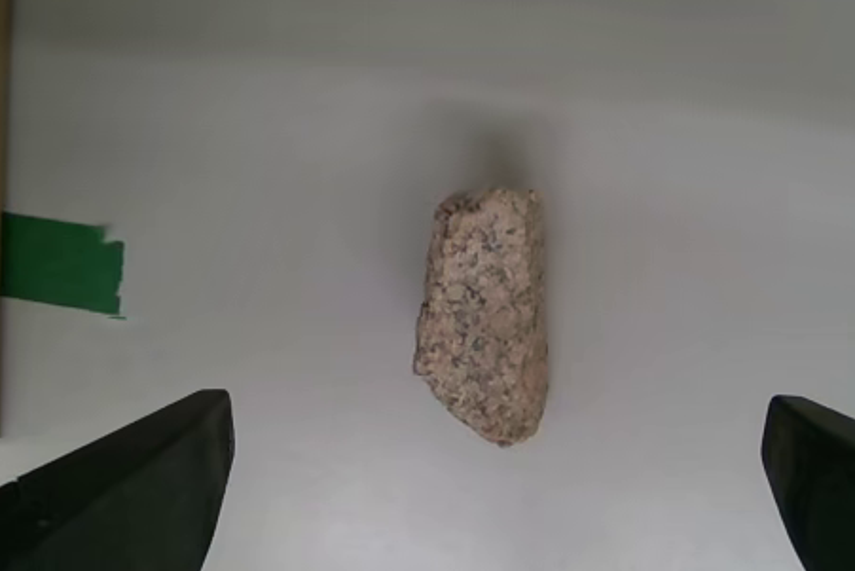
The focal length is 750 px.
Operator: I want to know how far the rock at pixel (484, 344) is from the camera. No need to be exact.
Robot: About 18 centimeters
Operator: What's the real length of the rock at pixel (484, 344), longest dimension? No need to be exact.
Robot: About 6 centimeters
